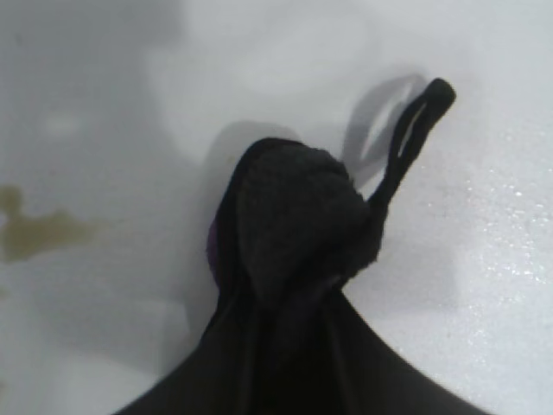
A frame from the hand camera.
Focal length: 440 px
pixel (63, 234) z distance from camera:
14.1 cm
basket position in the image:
Not in frame
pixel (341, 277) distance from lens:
11.0 cm
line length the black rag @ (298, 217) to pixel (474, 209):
6.0 cm
